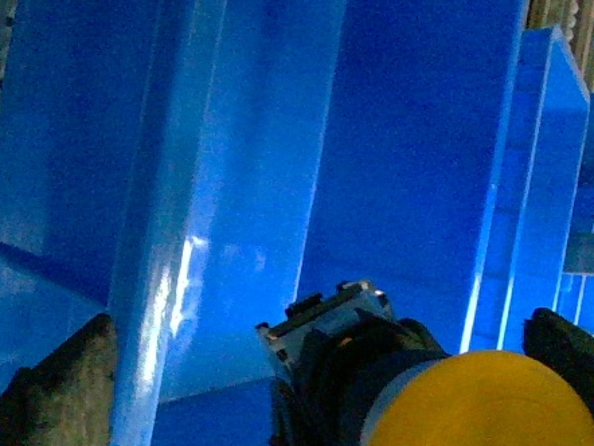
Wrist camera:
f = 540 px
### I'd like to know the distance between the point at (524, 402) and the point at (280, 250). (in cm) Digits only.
38.9

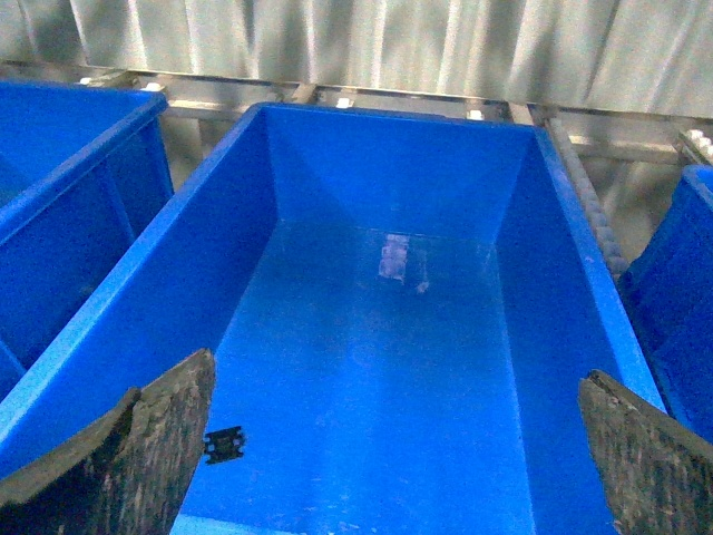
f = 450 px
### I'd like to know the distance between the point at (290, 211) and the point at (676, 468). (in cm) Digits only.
61.8

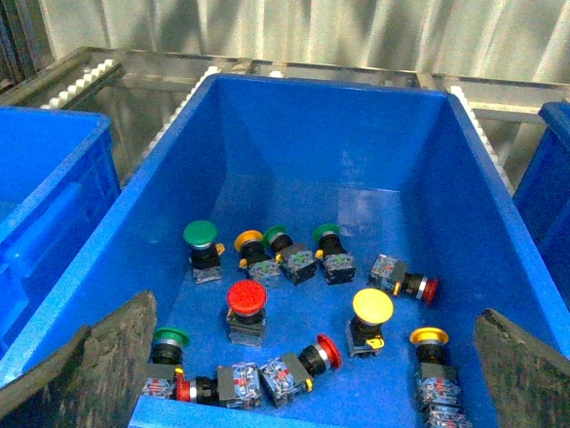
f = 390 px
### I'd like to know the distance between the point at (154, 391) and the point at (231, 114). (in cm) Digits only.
42.4

